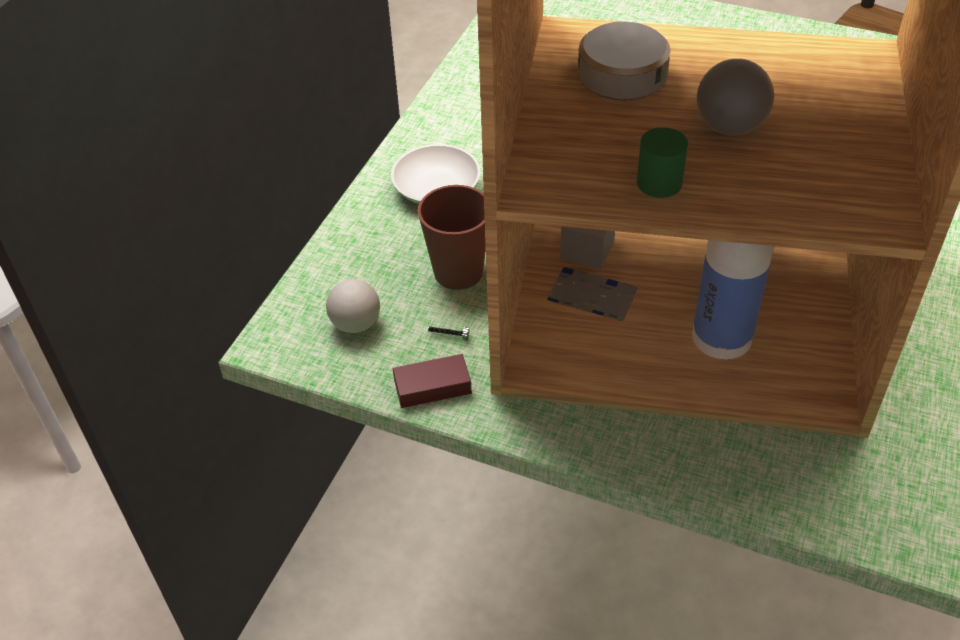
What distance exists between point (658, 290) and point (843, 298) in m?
0.195

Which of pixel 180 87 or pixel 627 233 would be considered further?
pixel 180 87

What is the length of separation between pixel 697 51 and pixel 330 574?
1303mm

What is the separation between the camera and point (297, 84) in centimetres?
162.4

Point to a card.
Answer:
(592, 293)

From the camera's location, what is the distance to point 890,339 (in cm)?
97.2

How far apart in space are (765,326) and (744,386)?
0.087 m

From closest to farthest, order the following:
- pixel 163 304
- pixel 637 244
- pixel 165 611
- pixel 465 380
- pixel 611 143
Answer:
pixel 611 143
pixel 465 380
pixel 637 244
pixel 163 304
pixel 165 611

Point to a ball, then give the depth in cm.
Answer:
(735, 97), 93.9 cm

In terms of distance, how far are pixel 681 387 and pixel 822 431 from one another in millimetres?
140

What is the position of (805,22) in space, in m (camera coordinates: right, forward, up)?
(0.455, 1.545, 0.416)

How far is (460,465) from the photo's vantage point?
2.194 m

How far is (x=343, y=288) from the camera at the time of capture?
3.750ft

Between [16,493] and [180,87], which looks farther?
[16,493]

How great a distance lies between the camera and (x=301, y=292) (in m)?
1.219

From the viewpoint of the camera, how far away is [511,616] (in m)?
1.972

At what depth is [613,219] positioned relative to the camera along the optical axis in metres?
0.919

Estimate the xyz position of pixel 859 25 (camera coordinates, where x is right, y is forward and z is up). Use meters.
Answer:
(0.817, 2.379, 0.634)

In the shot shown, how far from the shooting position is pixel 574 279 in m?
1.205
